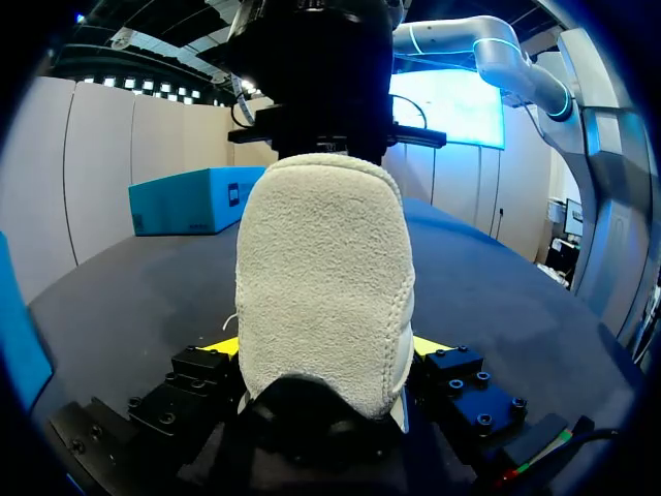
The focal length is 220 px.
Does the spot at (x=496, y=345) lie farther from the camera than the spot at (x=274, y=206)? Write 1 for yes and 0 for no. -> 1
Does the spot at (x=412, y=137) lie farther from the camera than the spot at (x=498, y=262)? Write 1 for yes and 0 for no. -> 0
Does the spot at (x=368, y=147) lie farther from the camera than the spot at (x=427, y=224)? Write 1 for yes and 0 for no. -> 0
What's the spatial distance between the spot at (x=427, y=224) and the spot at (x=420, y=270)? -> 28.1 cm
Please report the distance between the lens and the spot at (x=420, y=270). -> 27.4 cm
how far away is the spot at (x=368, y=147) from the spot at (x=498, y=262) -> 33.1 cm
